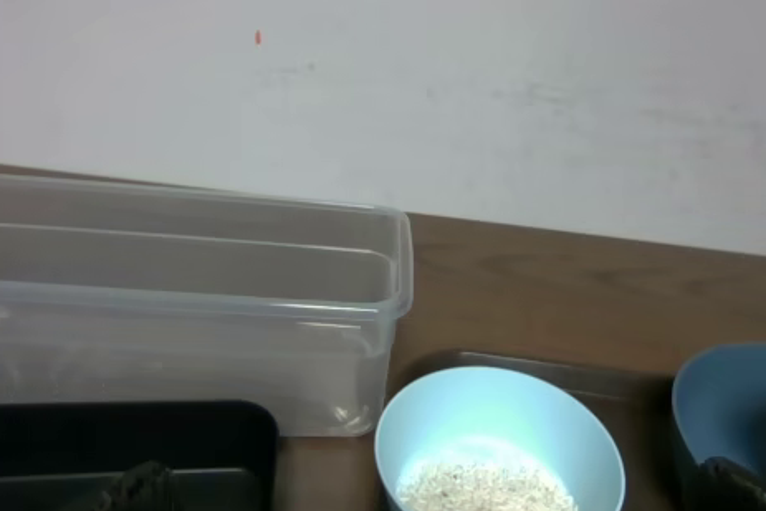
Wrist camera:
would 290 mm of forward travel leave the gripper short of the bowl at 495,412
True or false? False.
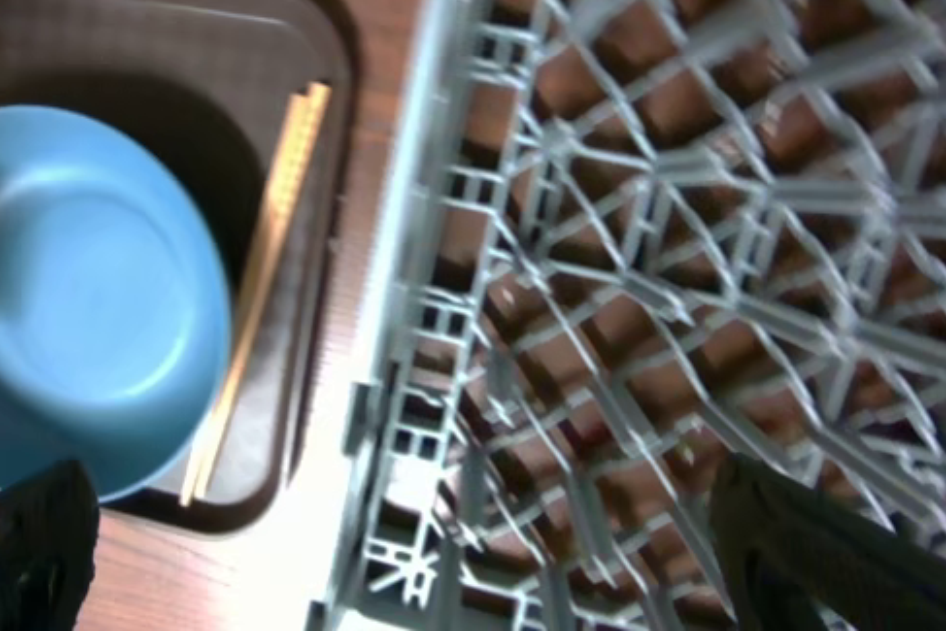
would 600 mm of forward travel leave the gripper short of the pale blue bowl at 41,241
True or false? False.
